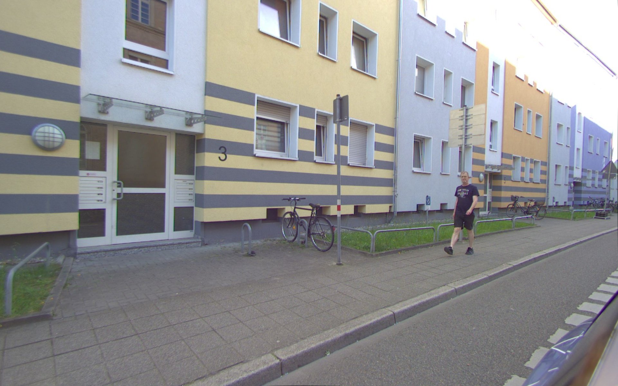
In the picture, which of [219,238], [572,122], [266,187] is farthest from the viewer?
[572,122]

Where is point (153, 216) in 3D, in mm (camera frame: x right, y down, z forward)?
(-2946, 502, 6194)

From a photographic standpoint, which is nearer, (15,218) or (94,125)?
(15,218)

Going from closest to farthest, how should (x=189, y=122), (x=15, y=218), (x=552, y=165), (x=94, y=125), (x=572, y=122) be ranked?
(x=15, y=218) → (x=94, y=125) → (x=189, y=122) → (x=552, y=165) → (x=572, y=122)

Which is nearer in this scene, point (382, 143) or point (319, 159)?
point (319, 159)

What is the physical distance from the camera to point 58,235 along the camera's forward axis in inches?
201

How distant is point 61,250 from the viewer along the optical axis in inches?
202

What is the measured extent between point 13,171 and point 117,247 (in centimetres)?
183

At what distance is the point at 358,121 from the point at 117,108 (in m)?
6.70

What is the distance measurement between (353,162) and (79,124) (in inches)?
262

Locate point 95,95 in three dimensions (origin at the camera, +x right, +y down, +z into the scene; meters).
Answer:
(-3.47, -1.50, 5.28)

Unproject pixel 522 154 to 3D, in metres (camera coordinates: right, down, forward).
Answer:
(12.29, -1.91, 18.00)

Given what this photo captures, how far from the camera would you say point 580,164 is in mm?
24902

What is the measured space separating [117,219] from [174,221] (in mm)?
1038

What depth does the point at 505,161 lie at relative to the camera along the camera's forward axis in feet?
54.3

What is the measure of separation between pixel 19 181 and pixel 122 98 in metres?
1.87

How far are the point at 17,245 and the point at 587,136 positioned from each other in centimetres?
3378

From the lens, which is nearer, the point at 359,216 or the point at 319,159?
the point at 319,159

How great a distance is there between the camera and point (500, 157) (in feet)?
53.5

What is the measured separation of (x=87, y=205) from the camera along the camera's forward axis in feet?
18.3

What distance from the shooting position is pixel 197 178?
680cm

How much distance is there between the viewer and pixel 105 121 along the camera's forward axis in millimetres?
5673

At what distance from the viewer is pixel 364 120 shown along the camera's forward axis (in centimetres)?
985
